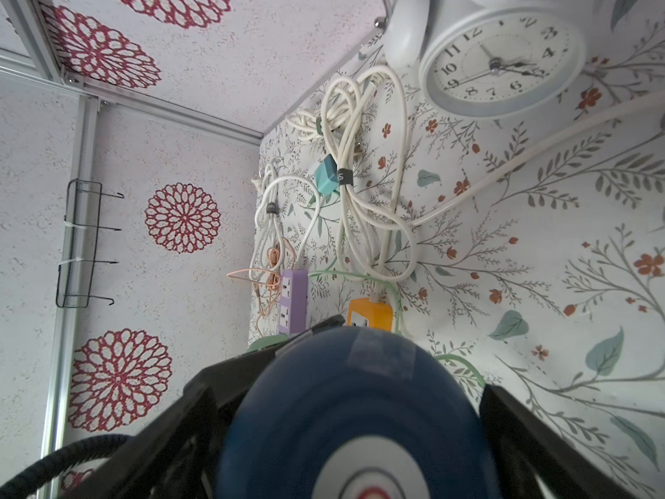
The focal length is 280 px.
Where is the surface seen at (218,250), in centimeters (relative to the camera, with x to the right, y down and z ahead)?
(-31.4, 0.0, 79.9)

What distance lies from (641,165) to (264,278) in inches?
25.59

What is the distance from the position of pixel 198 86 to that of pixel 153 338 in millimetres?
565

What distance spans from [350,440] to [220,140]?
0.862 meters

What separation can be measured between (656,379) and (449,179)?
203 mm

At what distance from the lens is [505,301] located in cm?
23.0

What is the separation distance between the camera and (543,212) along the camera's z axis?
0.688 feet

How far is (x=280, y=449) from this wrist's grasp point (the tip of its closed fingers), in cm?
3.1

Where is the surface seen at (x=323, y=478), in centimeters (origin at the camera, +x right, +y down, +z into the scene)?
(-0.2, 5.1, 6.8)

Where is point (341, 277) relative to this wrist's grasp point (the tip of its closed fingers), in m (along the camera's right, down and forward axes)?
(0.009, -0.009, 0.336)

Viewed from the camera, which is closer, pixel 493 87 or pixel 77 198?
pixel 493 87

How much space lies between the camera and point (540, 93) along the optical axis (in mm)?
197

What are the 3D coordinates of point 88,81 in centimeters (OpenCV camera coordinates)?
(-52.2, -33.6, 62.3)

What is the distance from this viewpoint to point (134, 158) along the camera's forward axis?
0.692m

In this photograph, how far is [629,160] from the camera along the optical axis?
6.70 inches

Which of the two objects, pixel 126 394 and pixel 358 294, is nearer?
pixel 358 294

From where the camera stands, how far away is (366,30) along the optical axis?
0.432m

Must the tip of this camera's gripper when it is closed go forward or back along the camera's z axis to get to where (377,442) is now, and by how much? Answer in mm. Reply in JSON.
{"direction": "back", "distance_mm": 26}

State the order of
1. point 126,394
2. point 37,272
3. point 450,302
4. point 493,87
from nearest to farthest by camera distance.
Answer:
point 493,87, point 450,302, point 37,272, point 126,394

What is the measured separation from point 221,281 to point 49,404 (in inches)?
15.36

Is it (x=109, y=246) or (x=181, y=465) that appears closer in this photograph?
(x=181, y=465)

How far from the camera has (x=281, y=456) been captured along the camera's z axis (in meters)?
0.070

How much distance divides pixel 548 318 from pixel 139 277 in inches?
31.46

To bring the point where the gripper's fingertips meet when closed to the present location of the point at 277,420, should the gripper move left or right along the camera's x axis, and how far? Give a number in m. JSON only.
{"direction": "left", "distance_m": 0.020}

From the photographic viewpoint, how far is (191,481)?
0.289ft

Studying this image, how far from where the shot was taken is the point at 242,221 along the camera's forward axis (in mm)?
834

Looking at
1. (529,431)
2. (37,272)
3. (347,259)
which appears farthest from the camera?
(37,272)
